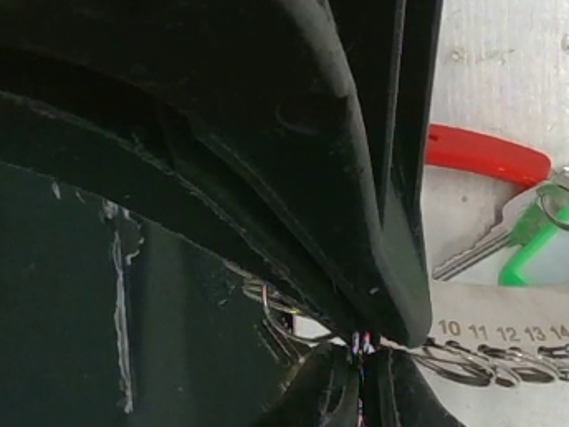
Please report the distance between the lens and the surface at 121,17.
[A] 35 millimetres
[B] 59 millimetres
[B]
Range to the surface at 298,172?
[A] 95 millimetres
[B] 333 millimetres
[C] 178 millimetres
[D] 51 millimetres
[A]
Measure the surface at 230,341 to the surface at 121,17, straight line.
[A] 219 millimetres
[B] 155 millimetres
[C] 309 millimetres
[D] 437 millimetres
[A]
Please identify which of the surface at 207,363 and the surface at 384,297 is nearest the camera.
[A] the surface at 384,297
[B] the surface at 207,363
[A]
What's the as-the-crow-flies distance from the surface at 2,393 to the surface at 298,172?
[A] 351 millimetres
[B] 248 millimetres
[B]
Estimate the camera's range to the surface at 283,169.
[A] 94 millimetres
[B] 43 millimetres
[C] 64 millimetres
[A]
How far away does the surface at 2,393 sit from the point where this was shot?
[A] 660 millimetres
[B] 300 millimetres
[B]
